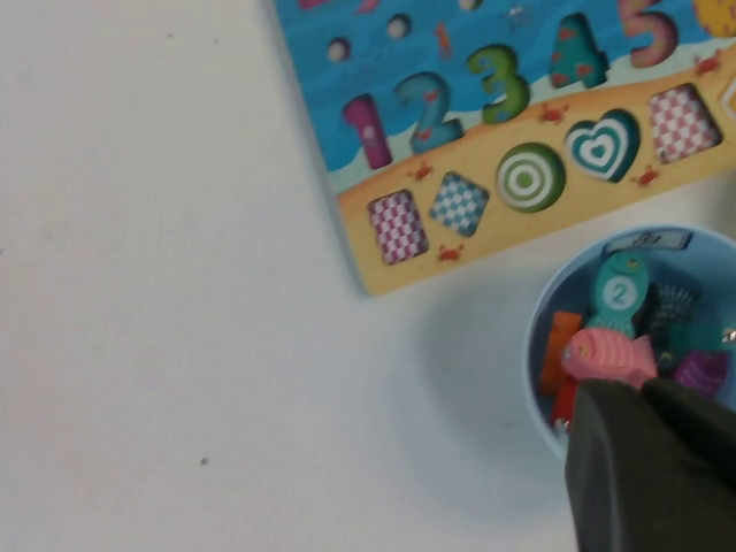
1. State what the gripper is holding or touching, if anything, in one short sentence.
It can't be clearly seen whether the gripper is holding or touching anything.
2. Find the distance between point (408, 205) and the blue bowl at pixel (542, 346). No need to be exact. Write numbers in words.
ten centimetres
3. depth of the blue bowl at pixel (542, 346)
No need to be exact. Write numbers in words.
thirty-four centimetres
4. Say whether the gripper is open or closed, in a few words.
Can't tell from this view.
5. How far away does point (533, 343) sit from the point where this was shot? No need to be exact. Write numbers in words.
thirty-five centimetres
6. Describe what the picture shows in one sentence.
A colorful puzzle board with number and shape cutouts lies on a white surface beside a light blue bowl of colorful pieces, with a dark gripper part at the lower right.
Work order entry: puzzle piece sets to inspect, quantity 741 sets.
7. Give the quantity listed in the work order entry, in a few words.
741 sets
